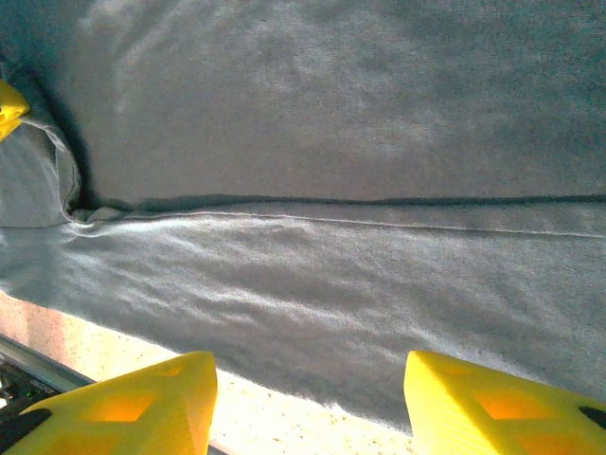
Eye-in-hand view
The 3D distance between the spot at pixel column 62, row 35 and the spot at pixel column 35, row 116 comes to 61mm.
The 3D distance between the spot at pixel column 162, row 255 and the spot at pixel column 150, row 141 comes to 81mm.
The 3D distance between the spot at pixel column 528, row 291 and the spot at pixel column 559, row 316 comes to 15mm.
The spot at pixel column 528, row 291 has a depth from the camera of 160mm.
